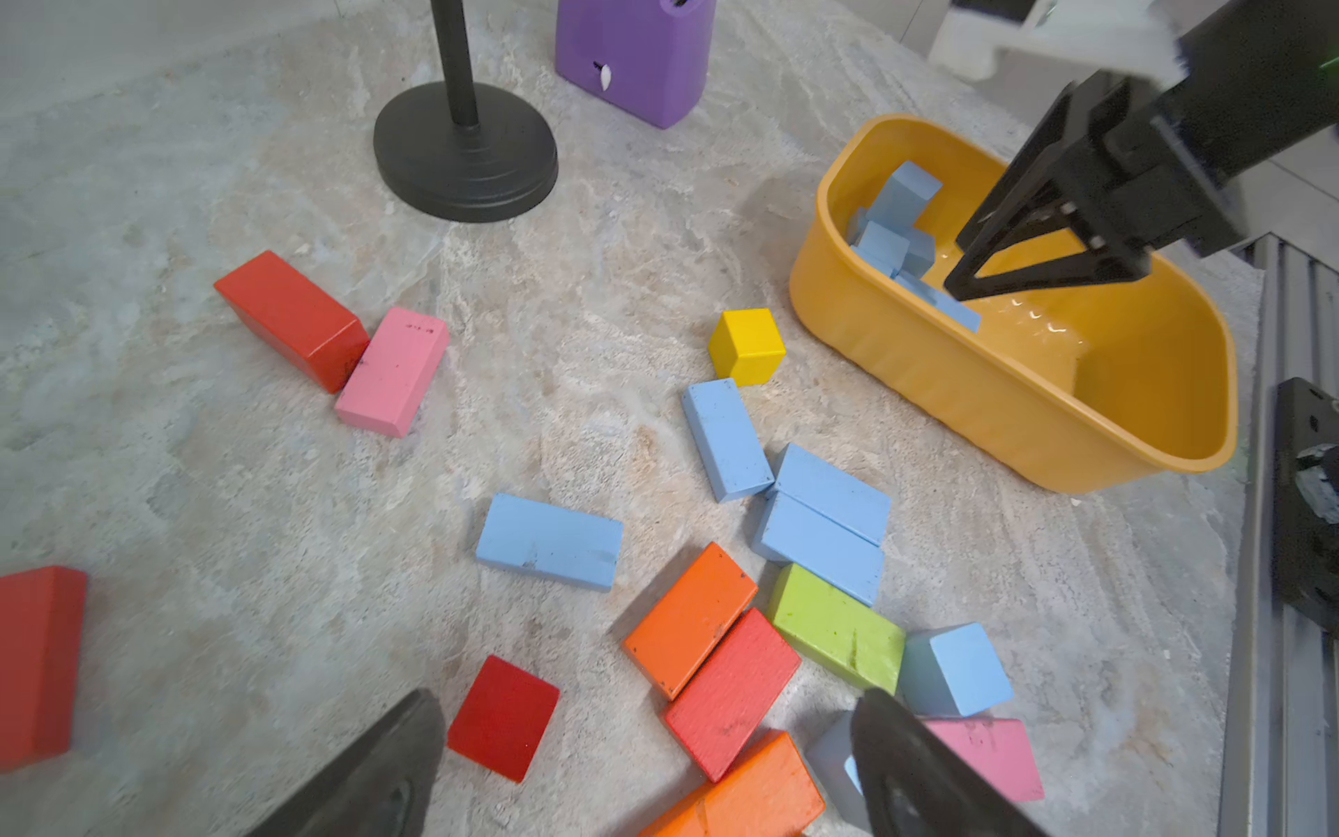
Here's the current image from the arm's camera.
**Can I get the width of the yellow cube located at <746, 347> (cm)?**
4.0 cm

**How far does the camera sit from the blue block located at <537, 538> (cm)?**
Maybe 19.8 cm.

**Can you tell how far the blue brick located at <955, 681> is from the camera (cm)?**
Roughly 19.0 cm from the viewpoint.

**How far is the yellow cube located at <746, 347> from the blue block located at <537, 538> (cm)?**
roughly 13.6 cm

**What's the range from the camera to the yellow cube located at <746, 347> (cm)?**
Estimated at 24.3 cm.

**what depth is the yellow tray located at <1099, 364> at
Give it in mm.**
About 311 mm from the camera.

